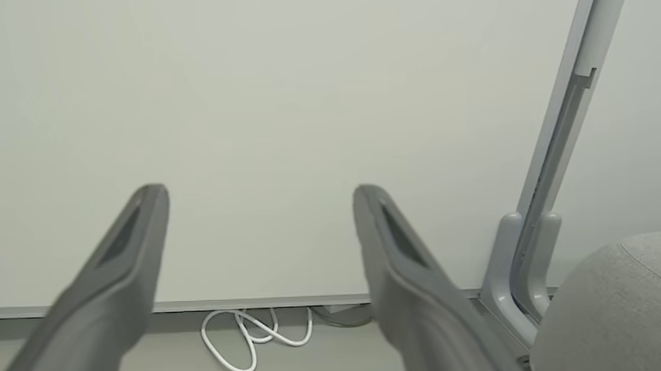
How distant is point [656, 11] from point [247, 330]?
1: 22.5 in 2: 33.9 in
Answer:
2
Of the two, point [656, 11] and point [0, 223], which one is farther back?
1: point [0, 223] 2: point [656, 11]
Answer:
2
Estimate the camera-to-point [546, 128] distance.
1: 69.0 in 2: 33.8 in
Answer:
2
